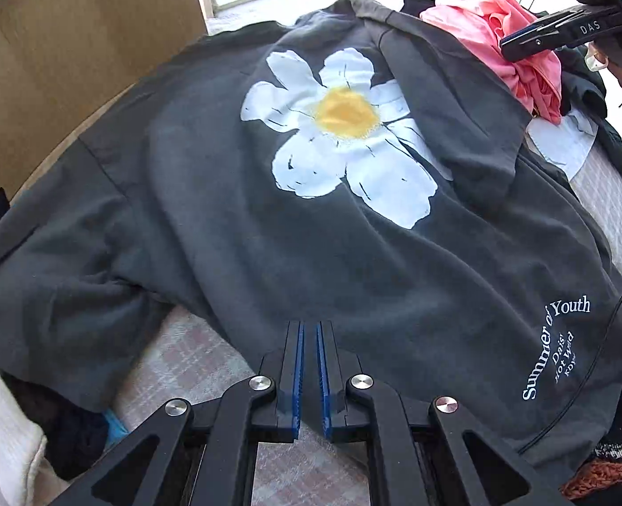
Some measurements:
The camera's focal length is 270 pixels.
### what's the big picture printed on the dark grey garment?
It's a white flower with a yellow centre.

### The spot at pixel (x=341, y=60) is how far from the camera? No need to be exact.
Around 22 cm

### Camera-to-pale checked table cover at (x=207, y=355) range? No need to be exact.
Around 14 cm

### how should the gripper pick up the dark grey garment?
pinch a fabric fold and lift gently

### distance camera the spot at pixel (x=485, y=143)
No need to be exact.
Around 18 cm

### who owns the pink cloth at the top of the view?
Can't tell who owns it from the photo.

